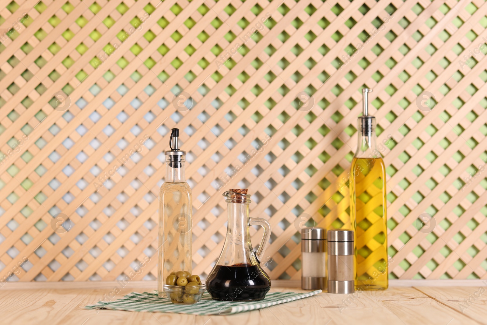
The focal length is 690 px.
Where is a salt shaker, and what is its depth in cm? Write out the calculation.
Pixel: (341, 261)
Edges: (340, 229), (341, 293)
Size in the image = sqrt((341 - 340)^2 + (293 - 229)^2) = 64 px
Real size: about 9.7 cm
Distance = focal length * real size / size in the image = 690 * 9.7 / 64 = 104.6 cm
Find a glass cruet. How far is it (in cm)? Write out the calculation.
Pixel: (240, 255)
Edges: (237, 300), (244, 189)
Size in the image = sqrt((244 - 237)^2 + (300 - 189)^2) = 111 px
Real size: about 16.0 cm
Distance = focal length * real size / size in the image = 690 * 16.0 / 111 = 99.5 cm
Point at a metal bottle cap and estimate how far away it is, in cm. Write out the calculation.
Pixel: (365, 118)
Edges: (365, 88), (366, 135)
Size in the image = sqrt((366 - 365)^2 + (135 - 88)^2) = 47 px
Real size: about 7.6 cm
Distance = focal length * real size / size in the image = 690 * 7.6 / 47 = 111.6 cm
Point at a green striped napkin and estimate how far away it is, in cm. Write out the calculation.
Pixel: (197, 307)
Edges: (84, 307), (320, 292)
Size in the image = sqrt((320 - 84)^2 + (307 - 292)^2) = 236 px
Real size: about 32.5 cm
Distance = focal length * real size / size in the image = 690 * 32.5 / 236 = 95.0 cm
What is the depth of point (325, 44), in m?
1.171
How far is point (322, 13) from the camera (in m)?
1.171
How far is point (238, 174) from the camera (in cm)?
114.7
